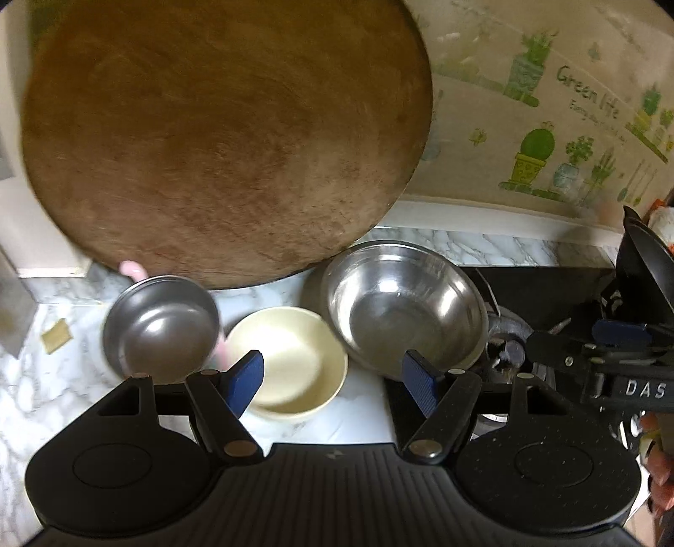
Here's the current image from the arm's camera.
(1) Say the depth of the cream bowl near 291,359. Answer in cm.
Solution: Approximately 33.8 cm.
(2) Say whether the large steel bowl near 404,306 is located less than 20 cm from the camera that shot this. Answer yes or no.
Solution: no
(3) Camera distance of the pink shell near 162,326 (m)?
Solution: It's about 0.302 m away.
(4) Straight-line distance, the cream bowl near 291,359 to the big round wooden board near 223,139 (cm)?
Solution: Straight line: 23.4 cm.
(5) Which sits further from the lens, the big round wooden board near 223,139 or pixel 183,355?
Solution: Pixel 183,355 is more distant.
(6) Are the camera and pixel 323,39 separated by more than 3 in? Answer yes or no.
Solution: yes
